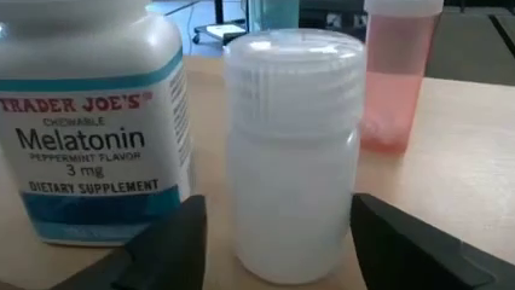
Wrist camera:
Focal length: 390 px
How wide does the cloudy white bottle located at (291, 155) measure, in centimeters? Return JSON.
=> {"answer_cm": 3.0}
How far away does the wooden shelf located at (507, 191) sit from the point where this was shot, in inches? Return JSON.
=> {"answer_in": 5.5}
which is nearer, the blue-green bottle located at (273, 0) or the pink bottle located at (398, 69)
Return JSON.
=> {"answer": "pink bottle"}
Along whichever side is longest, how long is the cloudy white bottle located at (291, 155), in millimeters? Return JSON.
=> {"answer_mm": 64}
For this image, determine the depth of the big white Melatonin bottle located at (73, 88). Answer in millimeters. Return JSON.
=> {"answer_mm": 90}
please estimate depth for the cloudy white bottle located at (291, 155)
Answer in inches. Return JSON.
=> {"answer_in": 3.2}
